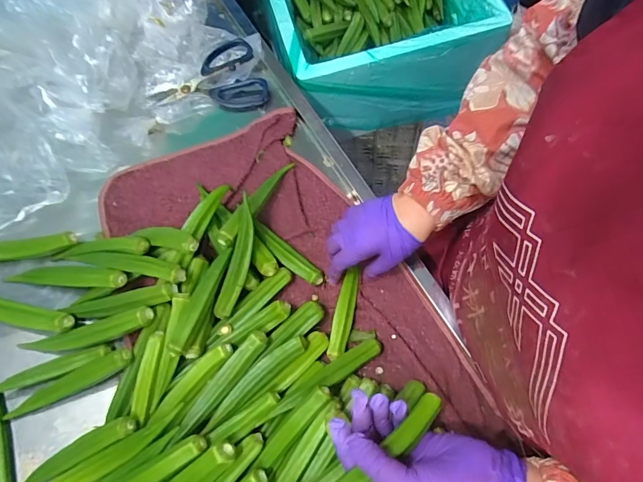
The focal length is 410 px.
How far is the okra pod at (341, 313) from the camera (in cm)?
45.2
